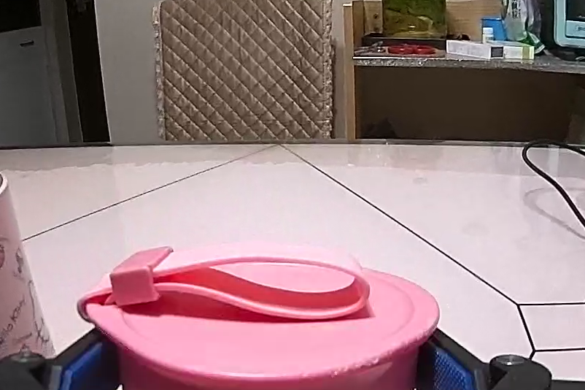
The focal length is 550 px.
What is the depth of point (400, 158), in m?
0.537
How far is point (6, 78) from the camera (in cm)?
261.9
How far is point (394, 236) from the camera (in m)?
0.368
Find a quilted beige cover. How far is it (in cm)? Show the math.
Position in the image: (246, 55)
Opposite edges: (157, 65), (332, 61)
Apparent span = sqrt((332 - 157)^2 + (65 - 61)^2) = 175 px
Real span ≈ 40.9 cm
Distance = focal length * real span / apparent span = 550 * 40.9 / 175 = 128.5 cm
